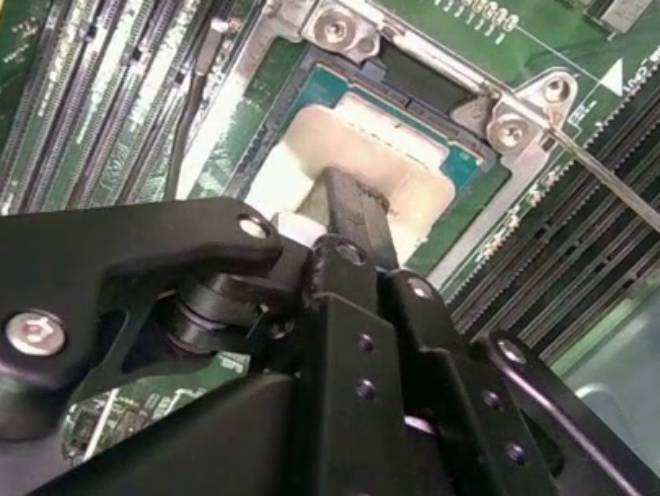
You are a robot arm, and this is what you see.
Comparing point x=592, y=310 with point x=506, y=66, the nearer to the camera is point x=506, y=66.
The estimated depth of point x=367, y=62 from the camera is 0.142 m.
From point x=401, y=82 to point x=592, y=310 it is 0.087 m.
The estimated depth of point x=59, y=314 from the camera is 0.072 m.
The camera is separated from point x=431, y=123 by 0.147 m.
